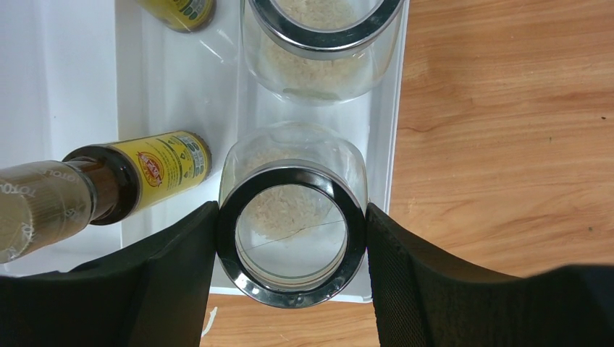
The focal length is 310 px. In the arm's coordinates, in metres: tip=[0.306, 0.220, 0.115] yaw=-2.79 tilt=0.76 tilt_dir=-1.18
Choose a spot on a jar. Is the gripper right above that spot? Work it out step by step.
Jar: at (289, 163)
Going straight down, the gripper lands at: (291, 212)
Gap right in the image ≈ 0.000 m
Gap up in the image ≈ 0.024 m
Image right, in the arm's axes = (cos(yaw), sin(yaw)) = (cos(-2.79), sin(-2.79)) = (-0.939, -0.344)
Image up, in the arm's axes = (-sin(yaw), cos(yaw)) = (0.344, -0.939)
Move = gap right × image right + gap up × image up = 0.000 × (-0.939, -0.344) + 0.024 × (0.344, -0.939) = (0.008, -0.023) m
New position = tip + move = (0.306, 0.220) + (0.008, -0.023) = (0.314, 0.197) m
Length of the move = √(0.008² + (-0.023)²) = 0.024 m
Lined up (within 0.02 m)? 0.024 ≥ 0.02, so no
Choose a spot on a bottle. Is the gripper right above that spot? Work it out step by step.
Bottle: at (155, 170)
Going straight down, the gripper lands at: (291, 212)
Gap right in the image ≈ -0.067 m
Gap up in the image ≈ 0.019 m
Image right, in the arm's axes = (cos(yaw), sin(yaw)) = (cos(-2.79), sin(-2.79)) = (-0.939, -0.344)
Image up, in the arm's axes = (-sin(yaw), cos(yaw)) = (0.344, -0.939)
Move = gap right × image right + gap up × image up = -0.067 × (-0.939, -0.344) + 0.019 × (0.344, -0.939) = (0.069, 0.005) m
New position = tip + move = (0.306, 0.220) + (0.069, 0.005) = (0.375, 0.225) m
Length of the move = √(0.069² + 0.005²) = 0.069 m
Lined up (within 0.02 m)? 0.069 ≥ 0.02, so no
